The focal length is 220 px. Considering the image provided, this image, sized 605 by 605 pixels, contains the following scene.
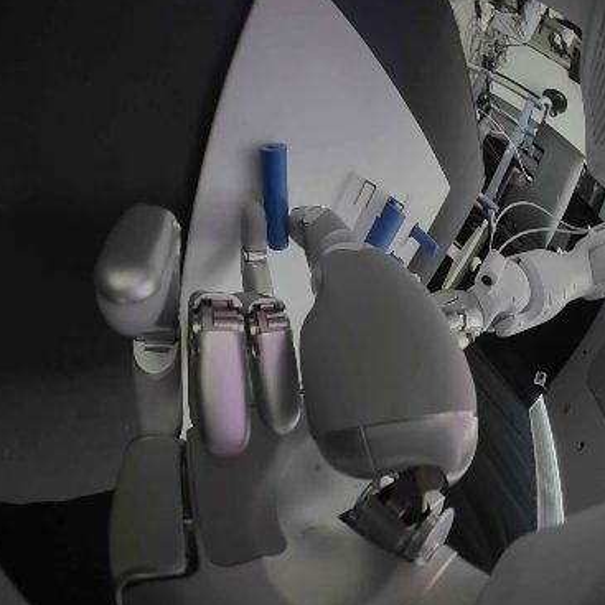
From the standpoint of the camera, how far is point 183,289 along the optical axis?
0.129m

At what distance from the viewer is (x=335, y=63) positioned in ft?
0.325

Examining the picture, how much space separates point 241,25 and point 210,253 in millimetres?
103

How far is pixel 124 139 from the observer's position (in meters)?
0.067

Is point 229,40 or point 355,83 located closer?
point 229,40

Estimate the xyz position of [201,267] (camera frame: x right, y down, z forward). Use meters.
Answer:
(-0.063, -0.016, 0.130)

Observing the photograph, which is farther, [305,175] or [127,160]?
[305,175]

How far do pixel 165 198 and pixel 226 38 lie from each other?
0.070 meters

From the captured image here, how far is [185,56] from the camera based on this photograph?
2.45 inches

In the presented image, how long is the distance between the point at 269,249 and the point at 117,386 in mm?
156

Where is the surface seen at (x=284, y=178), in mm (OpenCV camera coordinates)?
(-10, -55, 114)

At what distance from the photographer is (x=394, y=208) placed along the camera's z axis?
182 mm

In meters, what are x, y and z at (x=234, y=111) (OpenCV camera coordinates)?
(-0.033, -0.074, 0.088)

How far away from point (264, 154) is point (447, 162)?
1.014 feet

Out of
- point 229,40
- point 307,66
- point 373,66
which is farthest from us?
point 373,66

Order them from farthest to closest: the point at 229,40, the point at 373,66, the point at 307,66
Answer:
the point at 373,66 → the point at 307,66 → the point at 229,40

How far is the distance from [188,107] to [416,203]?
0.277 metres

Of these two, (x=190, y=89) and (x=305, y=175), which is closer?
(x=190, y=89)

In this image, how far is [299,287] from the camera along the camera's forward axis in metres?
0.206

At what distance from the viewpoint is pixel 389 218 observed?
0.184 m

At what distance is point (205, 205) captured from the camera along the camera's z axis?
0.356 ft

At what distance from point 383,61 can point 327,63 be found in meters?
0.055

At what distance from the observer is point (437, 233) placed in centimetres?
41.7
